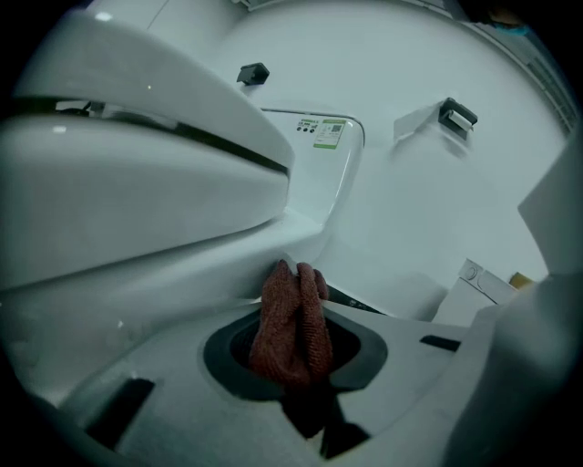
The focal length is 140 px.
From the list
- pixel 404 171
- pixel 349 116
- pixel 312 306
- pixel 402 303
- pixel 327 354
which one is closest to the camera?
pixel 327 354

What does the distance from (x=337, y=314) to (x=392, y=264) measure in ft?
1.991

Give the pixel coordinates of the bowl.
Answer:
(137, 191)

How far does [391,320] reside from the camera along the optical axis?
61 millimetres

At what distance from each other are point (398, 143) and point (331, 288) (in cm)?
72.0

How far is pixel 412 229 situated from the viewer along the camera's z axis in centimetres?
46.5

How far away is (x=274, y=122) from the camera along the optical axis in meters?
0.279

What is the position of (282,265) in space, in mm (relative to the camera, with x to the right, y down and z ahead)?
(-7, 27, 108)

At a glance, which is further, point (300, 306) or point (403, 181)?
point (403, 181)

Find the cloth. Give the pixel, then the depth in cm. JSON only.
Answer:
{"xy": [292, 324], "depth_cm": 7.3}

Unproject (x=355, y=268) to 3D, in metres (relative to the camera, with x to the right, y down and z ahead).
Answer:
(0.290, 0.166, 0.576)

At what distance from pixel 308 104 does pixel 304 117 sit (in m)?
0.045

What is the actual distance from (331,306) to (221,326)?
0.236 feet

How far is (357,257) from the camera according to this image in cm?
56.9

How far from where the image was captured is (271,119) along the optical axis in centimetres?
28.3

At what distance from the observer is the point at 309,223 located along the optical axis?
199 mm

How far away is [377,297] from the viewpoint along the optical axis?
553 mm

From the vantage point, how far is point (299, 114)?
0.262 meters

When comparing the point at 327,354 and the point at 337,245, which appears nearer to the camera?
the point at 327,354
